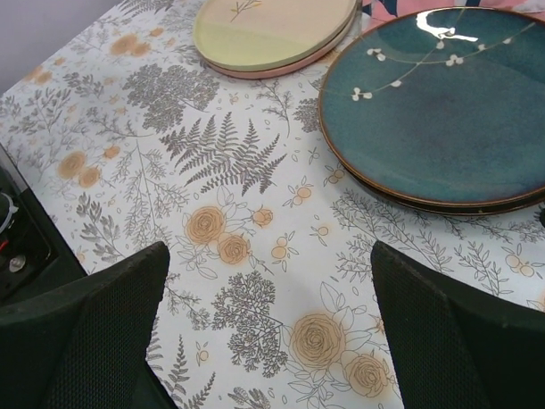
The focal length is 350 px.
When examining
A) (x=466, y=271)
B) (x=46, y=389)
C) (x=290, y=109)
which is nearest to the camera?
(x=46, y=389)

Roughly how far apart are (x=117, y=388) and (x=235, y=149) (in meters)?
0.291

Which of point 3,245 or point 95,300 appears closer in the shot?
point 95,300

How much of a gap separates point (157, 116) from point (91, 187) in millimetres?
114

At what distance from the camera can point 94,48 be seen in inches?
21.49

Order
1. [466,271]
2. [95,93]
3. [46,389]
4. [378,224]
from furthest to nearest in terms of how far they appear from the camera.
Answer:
1. [95,93]
2. [378,224]
3. [466,271]
4. [46,389]

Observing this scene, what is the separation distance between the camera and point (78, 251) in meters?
0.359

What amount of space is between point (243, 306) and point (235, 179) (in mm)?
127

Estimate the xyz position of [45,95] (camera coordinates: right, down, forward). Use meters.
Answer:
(-0.341, -0.162, 0.518)

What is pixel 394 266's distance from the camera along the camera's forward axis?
0.120m

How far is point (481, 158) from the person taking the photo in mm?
272

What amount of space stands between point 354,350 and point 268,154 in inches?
7.74

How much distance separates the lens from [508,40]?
12.11 inches

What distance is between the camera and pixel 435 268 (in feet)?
0.861

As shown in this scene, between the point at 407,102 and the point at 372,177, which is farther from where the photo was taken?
the point at 407,102

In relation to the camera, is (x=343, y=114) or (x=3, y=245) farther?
(x=3, y=245)

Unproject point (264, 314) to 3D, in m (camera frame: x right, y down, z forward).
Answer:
(-0.006, 0.088, 0.279)

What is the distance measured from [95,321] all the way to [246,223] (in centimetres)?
23.6

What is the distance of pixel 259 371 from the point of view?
0.260 metres

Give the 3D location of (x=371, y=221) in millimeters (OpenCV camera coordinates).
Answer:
(83, 15, 293)

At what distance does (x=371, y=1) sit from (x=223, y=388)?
0.411 metres

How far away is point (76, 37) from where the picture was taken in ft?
1.908

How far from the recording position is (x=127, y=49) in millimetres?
519
